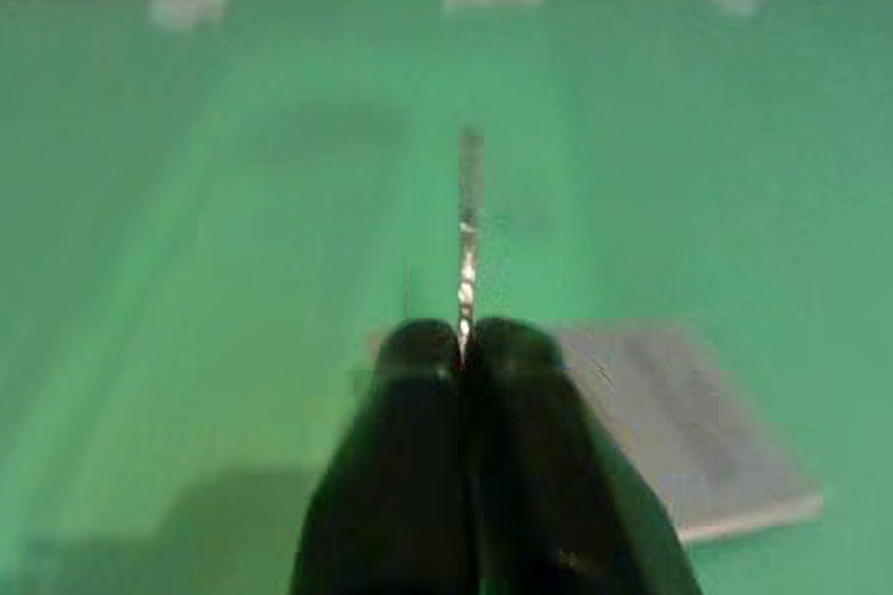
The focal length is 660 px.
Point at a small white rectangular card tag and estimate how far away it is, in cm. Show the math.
Position in the image: (691, 431)
Endpoints: (621, 320), (762, 528)
Apparent size = sqrt((762 - 621)**2 + (528 - 320)**2) = 251 px
Physical size ~ 5.7 cm
Distance = focal length * physical size / apparent size = 660 * 5.7 / 251 = 15.0 cm
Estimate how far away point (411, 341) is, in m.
0.090
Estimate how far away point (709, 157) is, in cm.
22.0
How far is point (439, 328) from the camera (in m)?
0.095
